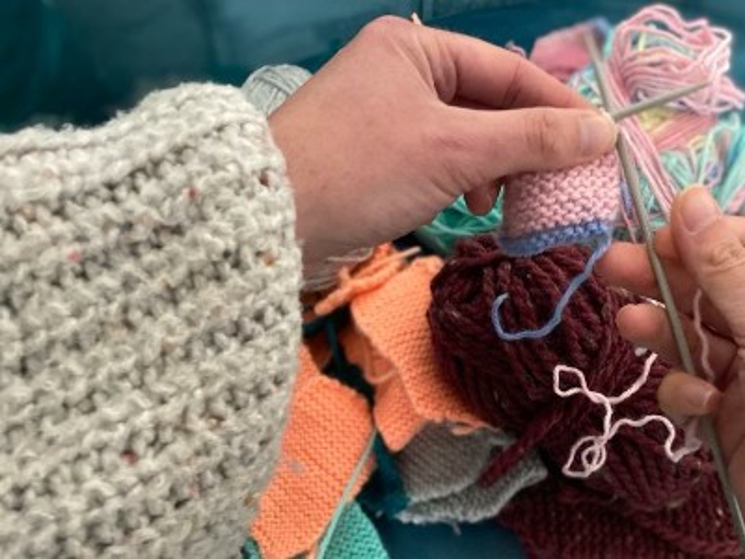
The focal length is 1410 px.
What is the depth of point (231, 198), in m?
0.552
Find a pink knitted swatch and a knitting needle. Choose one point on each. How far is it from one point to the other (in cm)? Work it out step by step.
Pink knitted swatch: at (561, 207), depth ≈ 62.5 cm
Knitting needle: at (656, 101), depth ≈ 65.4 cm
Offset across the image ≈ 6.8 cm
Depth offset = 65.4 − 62.5 = 2.9 cm
Straight-line distance = √(offset across the image² + depth offset²) = √(6.8² + 2.9²) = 7.4 cm
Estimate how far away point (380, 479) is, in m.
0.746
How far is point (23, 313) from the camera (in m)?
0.539
